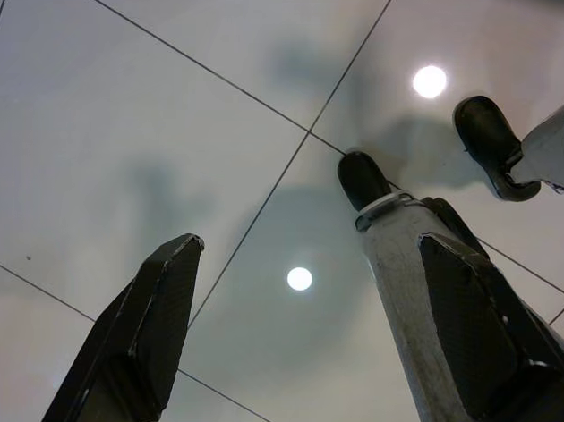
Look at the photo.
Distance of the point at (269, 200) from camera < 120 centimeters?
yes

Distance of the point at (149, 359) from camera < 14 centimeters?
yes

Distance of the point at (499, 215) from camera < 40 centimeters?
no

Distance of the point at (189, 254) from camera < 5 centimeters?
no

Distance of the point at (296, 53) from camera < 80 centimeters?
yes

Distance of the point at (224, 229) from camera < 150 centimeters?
yes

